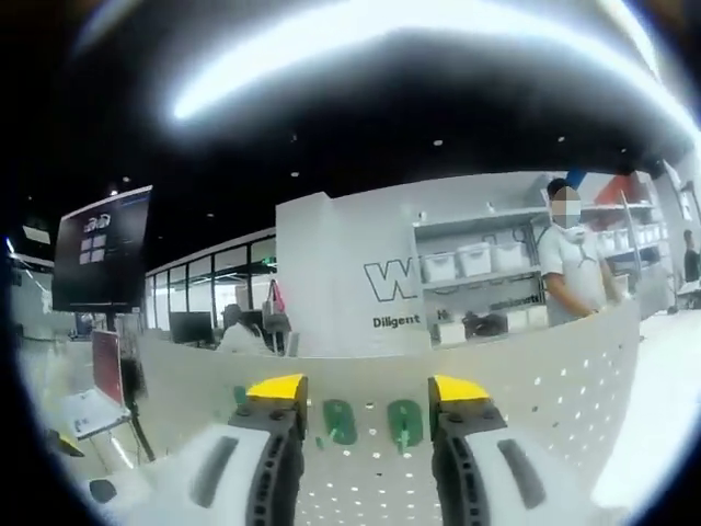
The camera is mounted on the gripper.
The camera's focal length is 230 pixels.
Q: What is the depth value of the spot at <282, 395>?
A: ~92mm
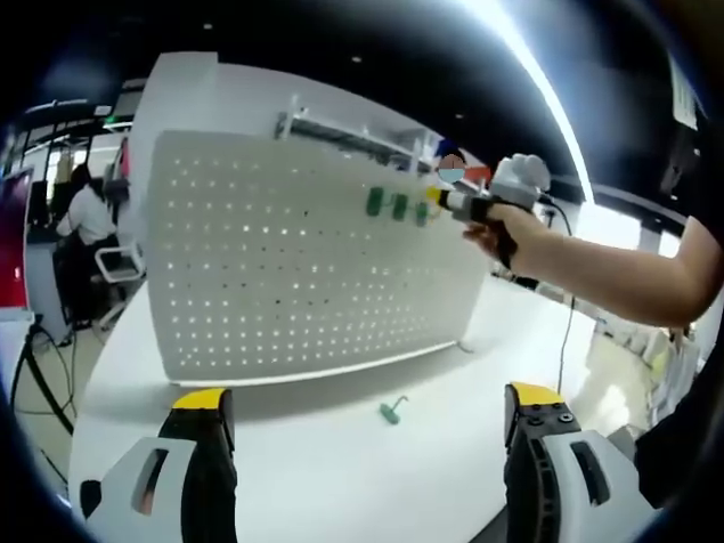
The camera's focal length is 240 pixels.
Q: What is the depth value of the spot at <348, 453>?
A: ~264mm
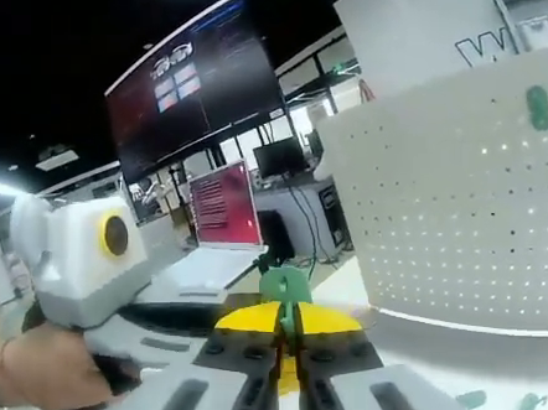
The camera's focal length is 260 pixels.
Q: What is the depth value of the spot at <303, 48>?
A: ~3647mm
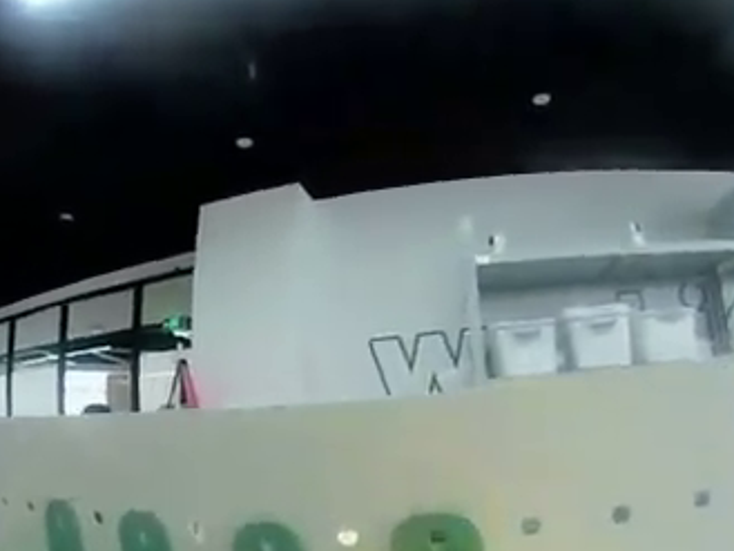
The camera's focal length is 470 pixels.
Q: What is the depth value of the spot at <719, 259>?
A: ~2057mm
